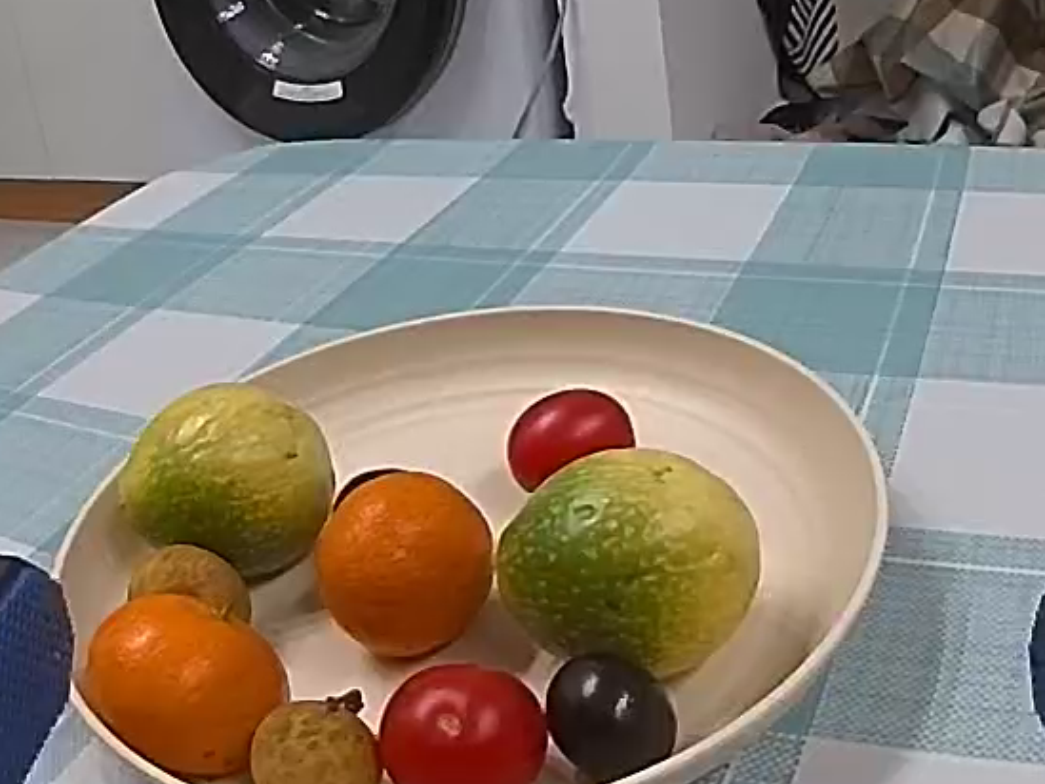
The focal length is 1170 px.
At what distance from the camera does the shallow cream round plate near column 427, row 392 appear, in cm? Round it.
I'd say 35 cm.
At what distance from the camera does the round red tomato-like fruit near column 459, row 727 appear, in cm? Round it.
I'd say 19 cm.
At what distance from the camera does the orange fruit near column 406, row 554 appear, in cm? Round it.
I'd say 24 cm.
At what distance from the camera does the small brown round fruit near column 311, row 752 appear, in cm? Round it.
I'd say 20 cm.
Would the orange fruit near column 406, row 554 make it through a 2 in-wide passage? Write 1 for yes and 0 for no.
1
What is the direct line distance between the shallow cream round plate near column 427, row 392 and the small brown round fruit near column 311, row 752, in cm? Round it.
Around 16 cm, point to point.
